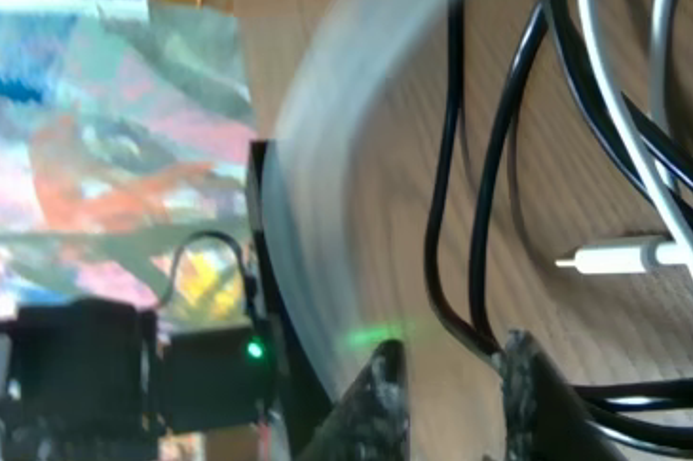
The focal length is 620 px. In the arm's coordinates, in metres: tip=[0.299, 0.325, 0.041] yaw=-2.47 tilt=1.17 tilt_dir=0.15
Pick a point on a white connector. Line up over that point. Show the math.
White connector: at (625, 255)
Spot straight below the gripper: (681, 362)
Offset right in the picture ≈ -0.014 m
Offset up in the picture ≈ 0.019 m
Picture right, in the arm's axes = (cos(yaw), sin(yaw)) = (cos(-2.47), sin(-2.47)) = (-0.783, -0.622)
Picture up, in the arm's axes = (-sin(yaw), cos(yaw)) = (0.622, -0.783)
Move = offset right × picture right + offset up × picture up = -0.014 × (-0.783, -0.622) + 0.019 × (0.622, -0.783) = (0.023, -0.006) m
Goal = tip + move = (0.299, 0.325) + (0.023, -0.006) = (0.322, 0.319) m
Length of the move = √(0.023² + (-0.006)²) = 0.024 m
Already lined up (within 0.02 m)? 0.024 ≥ 0.02, so no
